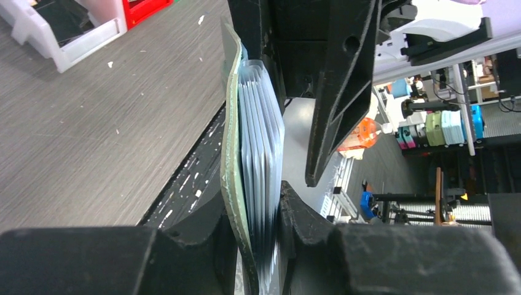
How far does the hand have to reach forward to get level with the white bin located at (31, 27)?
21.2 cm.
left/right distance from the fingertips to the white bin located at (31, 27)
25.5 cm to the left.
